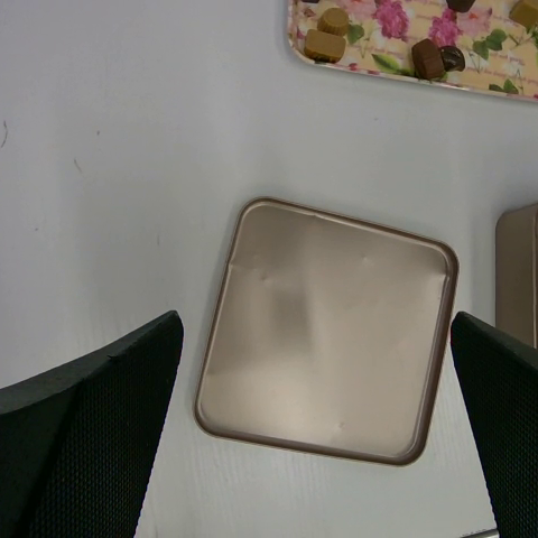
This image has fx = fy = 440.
- Are my finger tips less than 30 inches off from the tray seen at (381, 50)?
- yes
- How far are you from the box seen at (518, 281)? Measure from the fingertips.
- 10.2 inches
